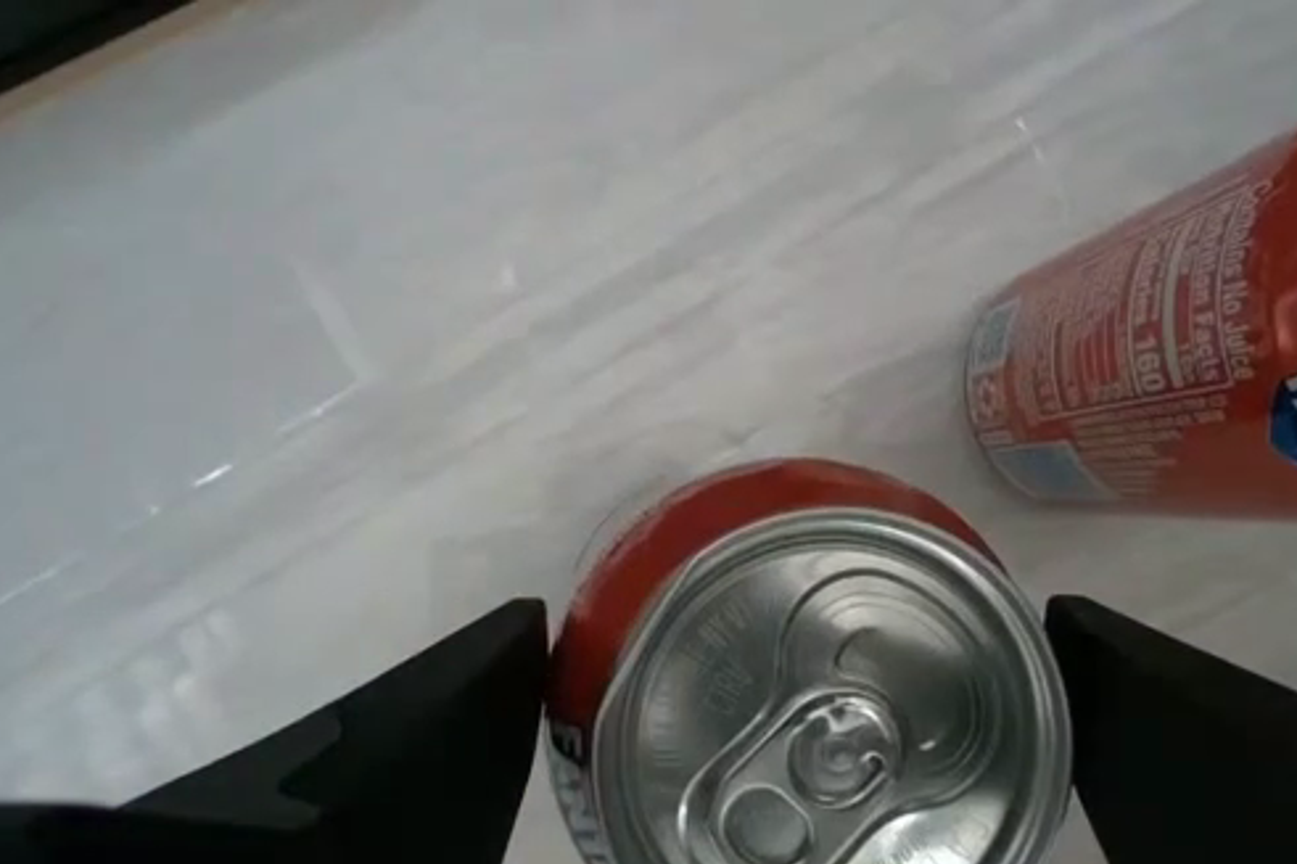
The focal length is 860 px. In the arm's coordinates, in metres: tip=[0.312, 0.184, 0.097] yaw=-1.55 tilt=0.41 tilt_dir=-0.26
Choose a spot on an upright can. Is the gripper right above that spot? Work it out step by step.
Upright can: pixel (809, 727)
Where the gripper would land: (784, 632)
Error right in the image: about -0.002 m
Error up in the image: about -0.008 m
Image right, in the arm's axes = (cos(yaw), sin(yaw)) = (cos(-1.55), sin(-1.55)) = (0.021, -1.000)
Image up, in the arm's axes = (-sin(yaw), cos(yaw)) = (1.000, 0.021)
Move = error right * image right + error up * image up = -0.002 * (0.021, -1.000) + (-0.008) * (1.000, 0.021) = (-0.008, 0.002) m
Goal = tip + move = (0.312, 0.184) + (-0.008, 0.002) = (0.304, 0.186) m
Length of the move = sqrt((-0.008)^2 + 0.002^2) = 0.008 m
Lined up (within 0.02 m)? 0.008 < 0.02, so yes
